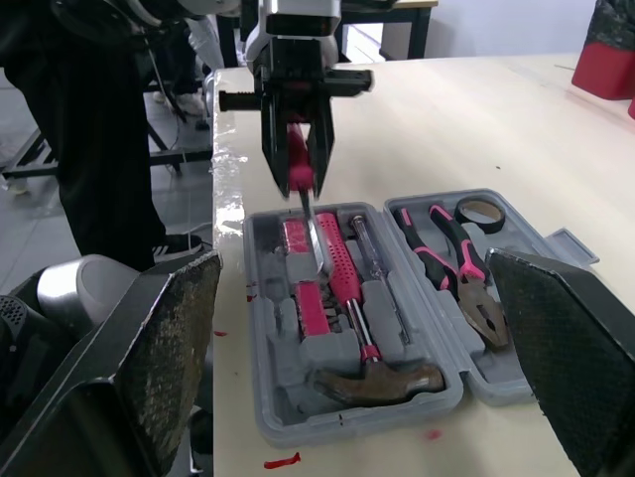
### I'd like to know which is nearer the camera: the pink-handled hammer at pixel <358, 323> or the black tape roll at pixel <483, 211>.
the pink-handled hammer

### I'd like to know which is nearer the camera: the surface at <378, 250> or the surface at <512, 292>.
the surface at <512, 292>

### I'd like to know which is nearer the camera: the surface at <266, 129> or the surface at <453, 234>.
the surface at <266, 129>

### I'd like to know which is nearer the camera: the tool case at pixel <263, 298> or the surface at <159, 394>.
the surface at <159, 394>

